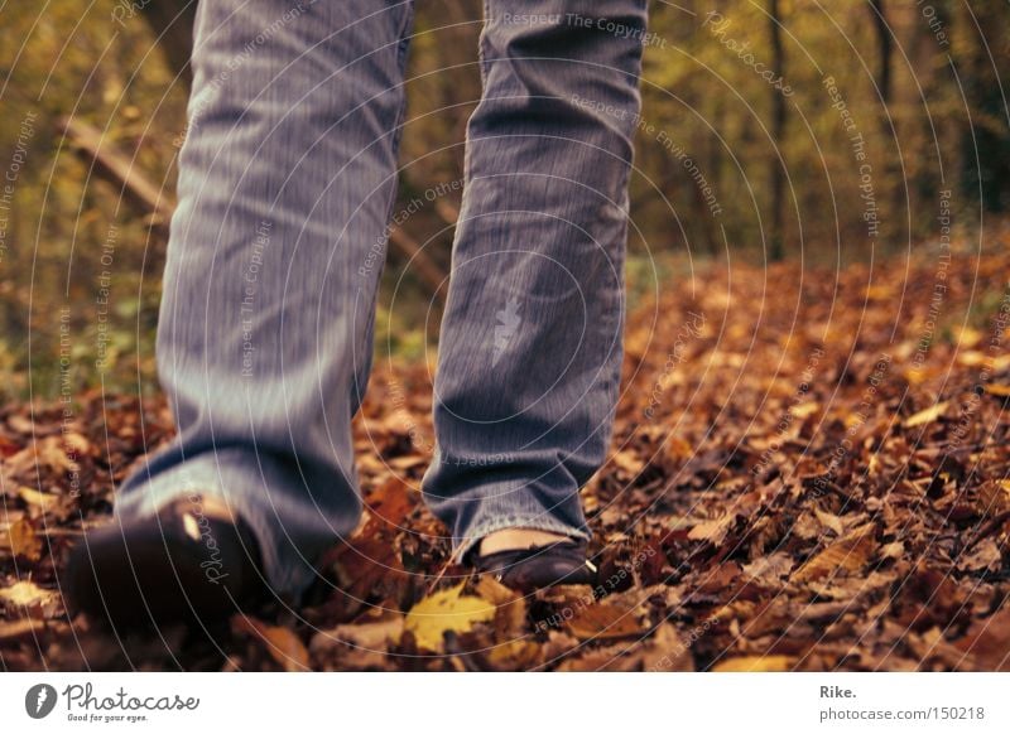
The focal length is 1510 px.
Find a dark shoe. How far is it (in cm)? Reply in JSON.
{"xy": [166, 570], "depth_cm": 81.2}
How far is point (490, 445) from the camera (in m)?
1.00
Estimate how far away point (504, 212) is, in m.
1.01
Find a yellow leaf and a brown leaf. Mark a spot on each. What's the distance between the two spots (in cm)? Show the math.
Yellow leaf: at (446, 616), depth: about 91.1 cm
Brown leaf: at (840, 556), depth: about 98.4 cm
Difference across the image: about 25.6 cm
Depth difference = 98.4 - 91.1 = 7.3 cm
Straight-line distance = sqrt(difference across the image^2 + depth difference^2) = sqrt(25.6^2 + 7.3^2) = 26.6 cm
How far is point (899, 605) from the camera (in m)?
0.91
